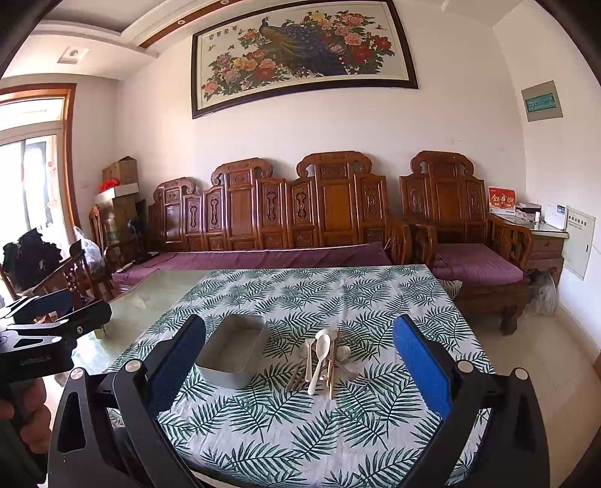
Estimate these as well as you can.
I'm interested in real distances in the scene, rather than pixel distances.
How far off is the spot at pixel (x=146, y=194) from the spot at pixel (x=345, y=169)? Roughly 6 ft.
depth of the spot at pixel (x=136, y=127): Approximately 6 ft.
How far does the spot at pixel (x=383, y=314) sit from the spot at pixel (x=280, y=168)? Close to 4 ft.
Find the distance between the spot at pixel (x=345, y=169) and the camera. Its depth is about 5 ft.
